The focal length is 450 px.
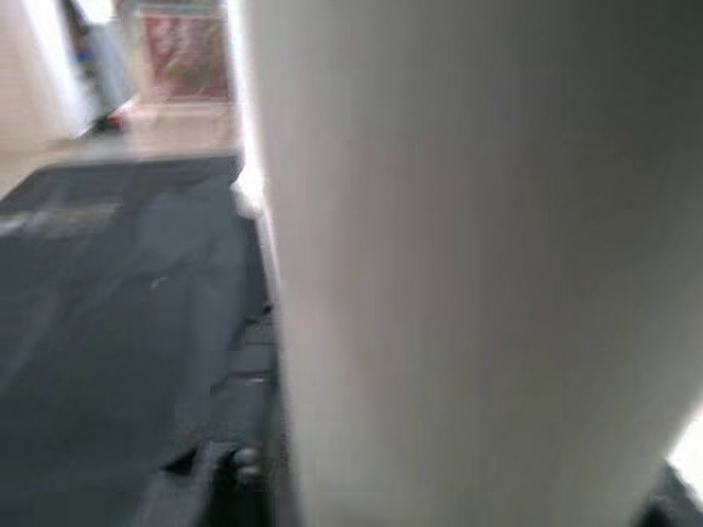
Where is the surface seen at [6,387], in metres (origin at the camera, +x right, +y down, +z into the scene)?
(-0.208, 0.075, 0.269)

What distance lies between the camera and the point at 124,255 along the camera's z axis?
39.0cm

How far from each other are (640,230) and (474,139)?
0.057ft

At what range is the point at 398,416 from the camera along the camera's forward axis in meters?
0.052

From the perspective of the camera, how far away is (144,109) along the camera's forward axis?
3.001 ft

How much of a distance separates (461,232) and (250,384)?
0.143ft

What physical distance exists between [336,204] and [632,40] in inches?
1.08

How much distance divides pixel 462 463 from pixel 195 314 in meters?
0.298

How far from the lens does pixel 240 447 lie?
0.207 feet

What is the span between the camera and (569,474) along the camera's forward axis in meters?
0.055

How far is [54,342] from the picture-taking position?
300 mm

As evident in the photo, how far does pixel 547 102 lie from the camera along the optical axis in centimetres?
3.6

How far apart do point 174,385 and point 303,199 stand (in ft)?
0.850

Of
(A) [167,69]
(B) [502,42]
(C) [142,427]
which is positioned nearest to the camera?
(B) [502,42]

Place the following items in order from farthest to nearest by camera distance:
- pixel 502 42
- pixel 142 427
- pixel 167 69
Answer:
pixel 167 69 > pixel 142 427 > pixel 502 42

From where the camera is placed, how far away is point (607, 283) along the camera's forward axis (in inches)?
1.63

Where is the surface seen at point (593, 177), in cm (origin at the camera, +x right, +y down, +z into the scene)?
(2.1, -0.7, 3.8)

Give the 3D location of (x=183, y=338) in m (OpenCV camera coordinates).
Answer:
(-0.115, 0.051, 0.303)

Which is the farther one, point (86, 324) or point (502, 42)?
point (86, 324)

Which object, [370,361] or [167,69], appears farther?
[167,69]

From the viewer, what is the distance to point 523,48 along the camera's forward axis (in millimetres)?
35

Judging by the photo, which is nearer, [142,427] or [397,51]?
[397,51]

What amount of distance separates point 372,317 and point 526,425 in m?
0.021
